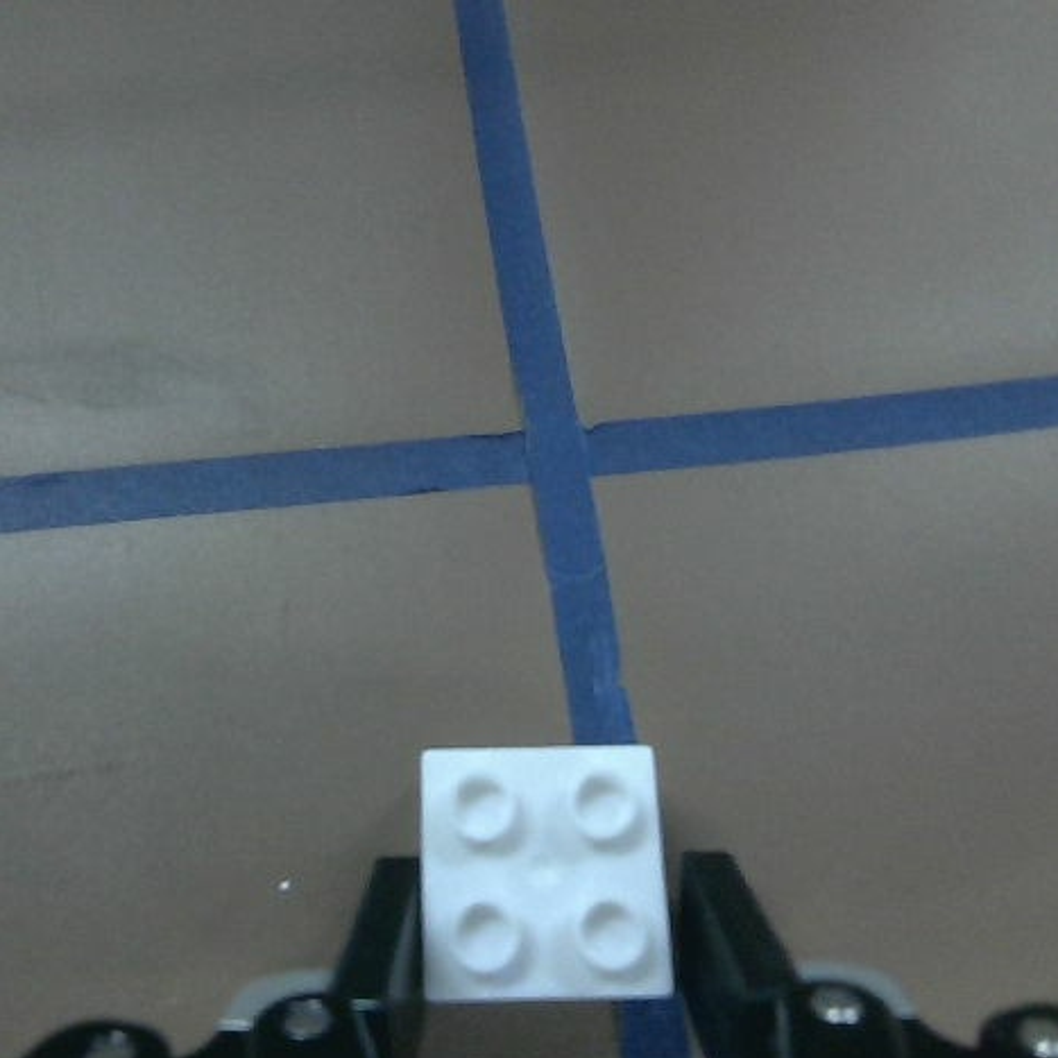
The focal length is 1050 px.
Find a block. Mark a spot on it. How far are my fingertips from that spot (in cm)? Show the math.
Where the fingertips would meet: at (548, 923), depth ≈ 16.0 cm
Block: at (544, 900), depth ≈ 13.9 cm
Forward = object depth - fingertip depth = 13.9 - 16.0 = -2.1 cm
Right of the fingertips ≈ -0.2 cm
Down from the fingertips ≈ -1.0 cm
Straight-line distance = sqrt(forward^2 + right^2 + down^2) = sqrt((-2.1)^2 + (-0.2)^2 + (-1.0)^2) = 2.3 cm
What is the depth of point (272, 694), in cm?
16.7
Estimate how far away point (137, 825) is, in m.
0.16
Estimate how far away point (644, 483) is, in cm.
18.2
